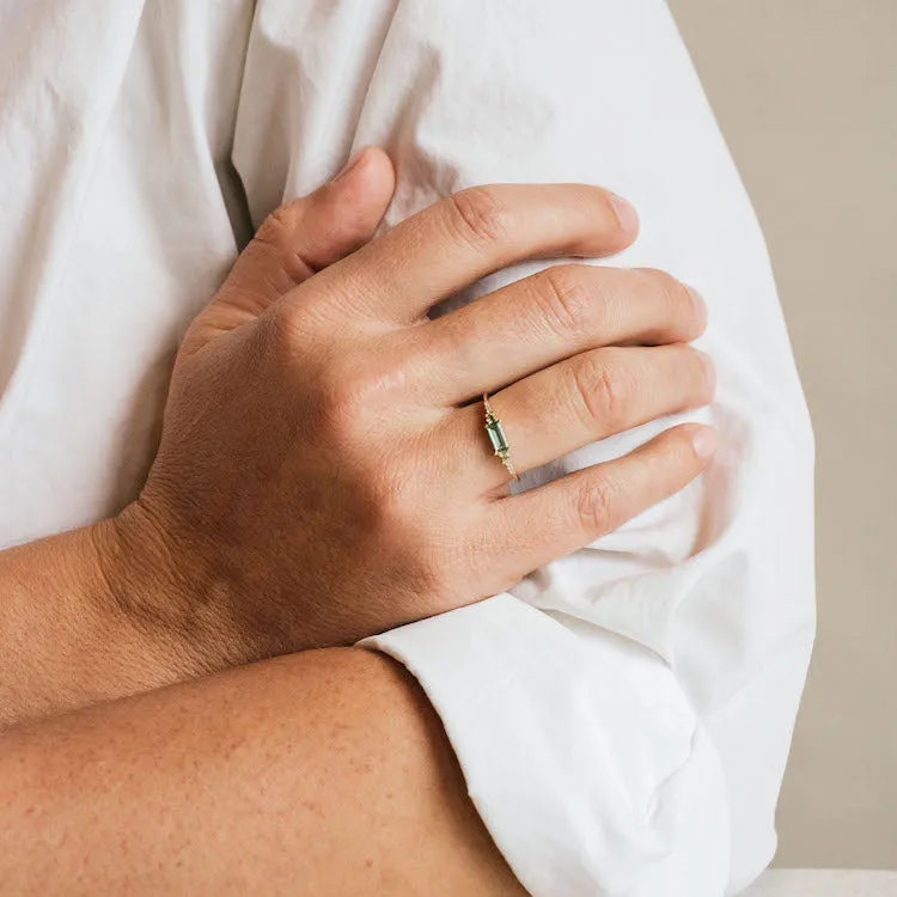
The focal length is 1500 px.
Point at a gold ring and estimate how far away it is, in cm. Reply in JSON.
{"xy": [498, 438], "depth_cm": 29.6}
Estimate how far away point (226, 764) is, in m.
0.268
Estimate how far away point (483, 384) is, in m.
0.301
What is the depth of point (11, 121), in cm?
32.5
